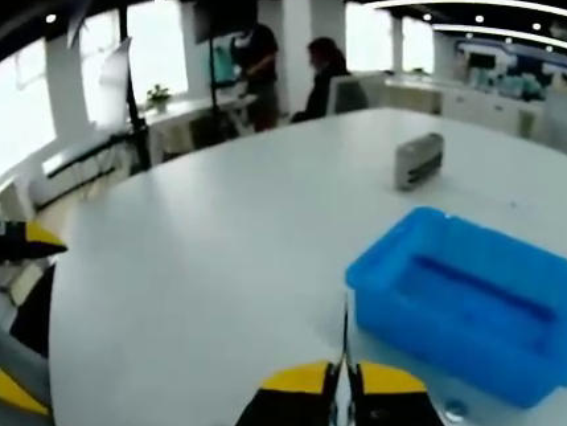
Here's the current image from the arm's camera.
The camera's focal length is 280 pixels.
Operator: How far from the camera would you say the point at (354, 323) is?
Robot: The camera is 19.9 centimetres from the point at (354, 323).
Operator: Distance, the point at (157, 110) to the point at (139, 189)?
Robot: Close to 260.9 centimetres.
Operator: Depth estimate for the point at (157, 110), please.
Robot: 267.4 centimetres, roughly.
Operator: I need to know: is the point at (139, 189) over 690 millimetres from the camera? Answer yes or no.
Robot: no
